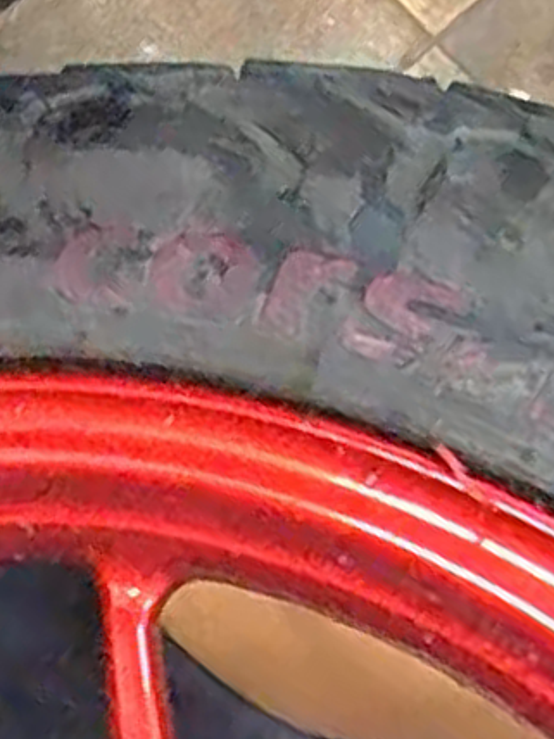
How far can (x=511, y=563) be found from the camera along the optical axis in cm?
18.6

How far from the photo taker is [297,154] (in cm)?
19.4

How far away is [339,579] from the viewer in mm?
212

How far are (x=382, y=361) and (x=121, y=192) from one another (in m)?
0.05

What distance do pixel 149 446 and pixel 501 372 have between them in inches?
2.45

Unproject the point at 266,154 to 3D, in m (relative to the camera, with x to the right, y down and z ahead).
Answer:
(-0.002, -0.037, 0.195)

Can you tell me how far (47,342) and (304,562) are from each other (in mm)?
60

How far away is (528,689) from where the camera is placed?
0.666 feet

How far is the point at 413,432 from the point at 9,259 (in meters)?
0.08

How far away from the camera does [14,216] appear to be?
0.679ft

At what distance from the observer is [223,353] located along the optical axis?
0.649 ft

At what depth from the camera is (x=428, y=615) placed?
206 mm

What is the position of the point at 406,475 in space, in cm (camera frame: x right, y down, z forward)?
(2.0, 1.7, 19.4)

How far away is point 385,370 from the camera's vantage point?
0.19m

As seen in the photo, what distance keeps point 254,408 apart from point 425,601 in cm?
4.3

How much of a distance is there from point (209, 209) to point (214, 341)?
0.074ft

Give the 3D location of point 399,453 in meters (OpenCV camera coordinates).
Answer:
(0.019, 0.013, 0.193)

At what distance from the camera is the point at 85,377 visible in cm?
20.6
